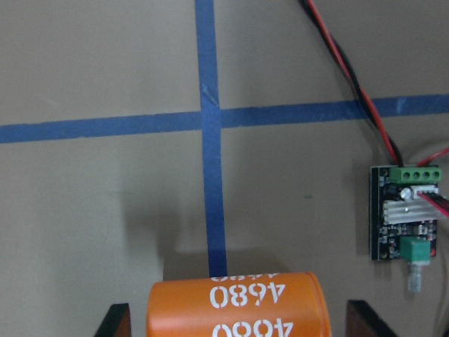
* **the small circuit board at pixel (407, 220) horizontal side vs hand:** right
